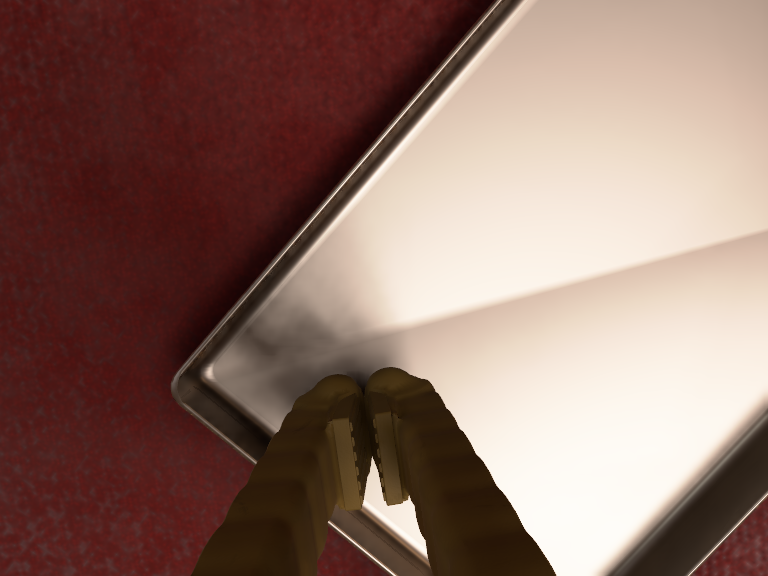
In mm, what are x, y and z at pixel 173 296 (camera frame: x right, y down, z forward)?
(-94, 4, 257)

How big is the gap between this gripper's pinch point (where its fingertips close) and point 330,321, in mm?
52

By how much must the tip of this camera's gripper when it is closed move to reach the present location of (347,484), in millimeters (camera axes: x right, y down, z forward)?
(-6, 11, -35)

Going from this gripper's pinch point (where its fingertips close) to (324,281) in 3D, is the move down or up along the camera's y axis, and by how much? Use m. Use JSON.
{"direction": "up", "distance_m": 0.057}

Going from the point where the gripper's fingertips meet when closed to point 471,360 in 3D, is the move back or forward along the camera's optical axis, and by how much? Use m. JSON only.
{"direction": "forward", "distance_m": 0.033}

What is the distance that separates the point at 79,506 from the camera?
0.267 m

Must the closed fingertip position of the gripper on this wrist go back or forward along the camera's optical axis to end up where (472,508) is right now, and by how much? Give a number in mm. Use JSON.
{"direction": "back", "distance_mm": 102}

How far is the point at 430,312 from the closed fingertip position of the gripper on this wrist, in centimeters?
5.9

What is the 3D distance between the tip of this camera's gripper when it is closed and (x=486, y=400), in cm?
6.3

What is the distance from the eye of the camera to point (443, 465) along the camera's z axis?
0.149m

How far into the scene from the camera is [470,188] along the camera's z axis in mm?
252

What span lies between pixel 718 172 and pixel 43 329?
306 millimetres

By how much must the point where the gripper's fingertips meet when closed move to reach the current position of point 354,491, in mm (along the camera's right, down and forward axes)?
(-4, 14, -35)

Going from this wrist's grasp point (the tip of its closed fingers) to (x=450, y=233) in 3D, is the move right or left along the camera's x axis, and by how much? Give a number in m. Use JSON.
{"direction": "right", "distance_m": 0.035}

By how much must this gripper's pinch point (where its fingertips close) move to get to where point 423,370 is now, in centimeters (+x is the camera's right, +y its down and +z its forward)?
(2.4, -1.7, 3.3)

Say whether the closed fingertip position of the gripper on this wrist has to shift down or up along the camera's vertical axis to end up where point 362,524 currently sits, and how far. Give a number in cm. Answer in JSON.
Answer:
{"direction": "down", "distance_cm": 5.1}

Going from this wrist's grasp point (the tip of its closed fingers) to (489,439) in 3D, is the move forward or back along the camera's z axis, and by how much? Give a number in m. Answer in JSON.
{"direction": "forward", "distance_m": 0.037}

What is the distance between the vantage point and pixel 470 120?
248 millimetres

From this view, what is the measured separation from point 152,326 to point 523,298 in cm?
16.6

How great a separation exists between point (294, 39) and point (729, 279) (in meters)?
0.218
